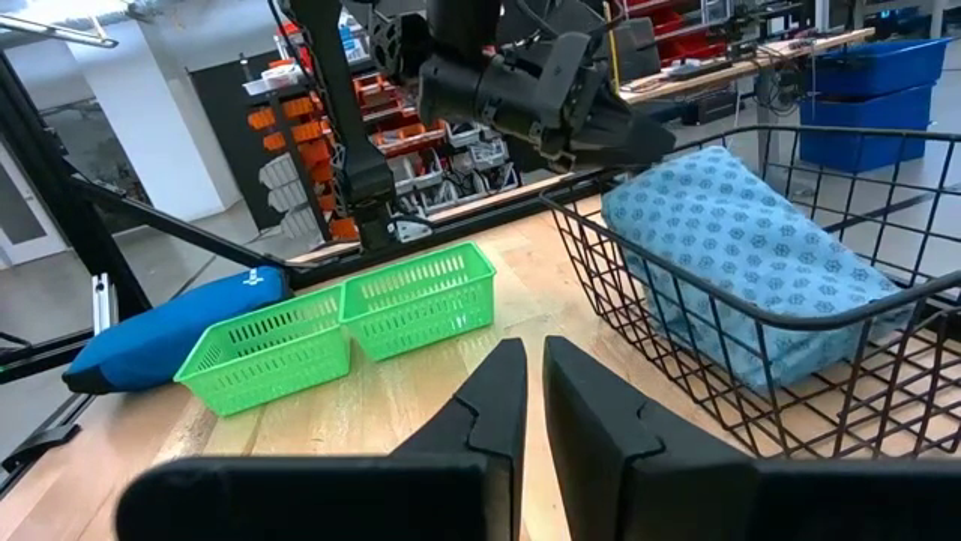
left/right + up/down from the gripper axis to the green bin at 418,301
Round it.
7 cm to the left, 12 cm down
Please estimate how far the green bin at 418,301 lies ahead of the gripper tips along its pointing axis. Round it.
31 cm
